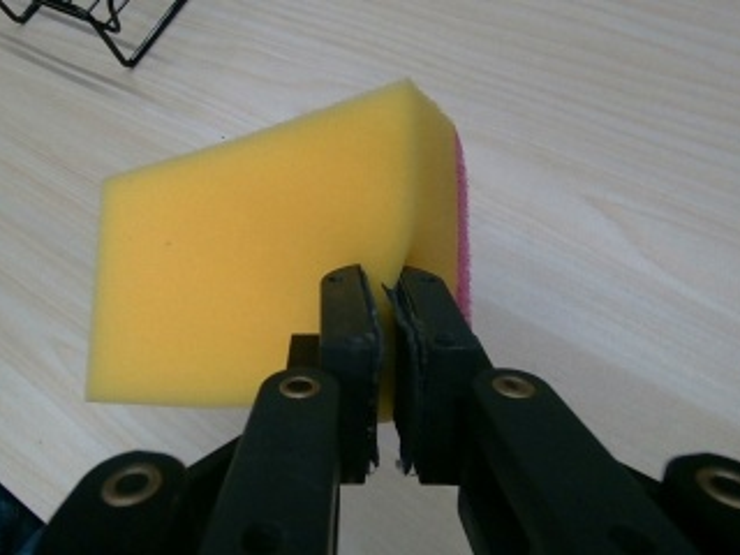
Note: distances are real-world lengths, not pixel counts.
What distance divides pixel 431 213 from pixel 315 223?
0.03 metres

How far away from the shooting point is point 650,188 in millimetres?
247

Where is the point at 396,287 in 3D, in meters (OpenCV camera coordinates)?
(0.005, 0.002, 0.102)

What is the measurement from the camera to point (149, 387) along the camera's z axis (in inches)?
6.30

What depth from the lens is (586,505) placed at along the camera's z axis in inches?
2.03

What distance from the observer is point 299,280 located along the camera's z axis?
12.6cm

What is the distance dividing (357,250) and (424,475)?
5.4cm

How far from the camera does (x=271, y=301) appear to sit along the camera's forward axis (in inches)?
5.15

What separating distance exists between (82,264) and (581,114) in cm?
27.6

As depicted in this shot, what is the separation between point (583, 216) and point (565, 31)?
0.371 feet

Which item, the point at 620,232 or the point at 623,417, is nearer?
the point at 623,417

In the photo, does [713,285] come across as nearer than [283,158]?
No

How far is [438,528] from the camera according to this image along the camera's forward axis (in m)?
0.21

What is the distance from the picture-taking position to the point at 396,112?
12.1 cm

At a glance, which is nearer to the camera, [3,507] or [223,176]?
[223,176]

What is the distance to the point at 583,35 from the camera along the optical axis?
281 mm

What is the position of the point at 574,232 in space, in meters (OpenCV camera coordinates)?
(0.096, -0.021, 0.244)

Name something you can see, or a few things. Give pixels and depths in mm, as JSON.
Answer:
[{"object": "rack", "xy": [93, 24], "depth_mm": 274}, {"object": "foam", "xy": [250, 278], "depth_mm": 137}]
